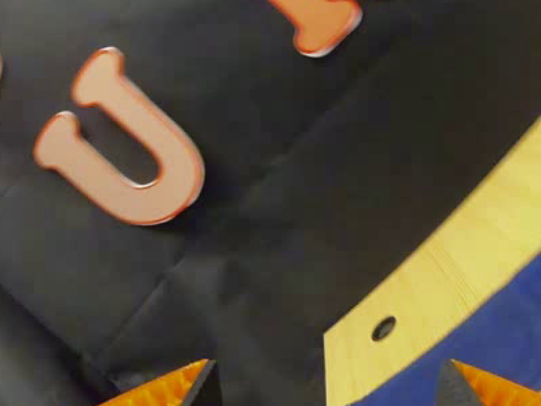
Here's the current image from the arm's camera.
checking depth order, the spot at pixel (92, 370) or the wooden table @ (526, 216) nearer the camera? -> The wooden table @ (526, 216)
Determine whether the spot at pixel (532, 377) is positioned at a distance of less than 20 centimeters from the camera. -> No
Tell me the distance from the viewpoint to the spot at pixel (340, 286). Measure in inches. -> 33.5 inches
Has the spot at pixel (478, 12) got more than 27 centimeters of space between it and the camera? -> Yes
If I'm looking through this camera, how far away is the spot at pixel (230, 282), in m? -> 0.857 meters
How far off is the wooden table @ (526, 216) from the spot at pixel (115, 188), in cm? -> 73.5 centimeters
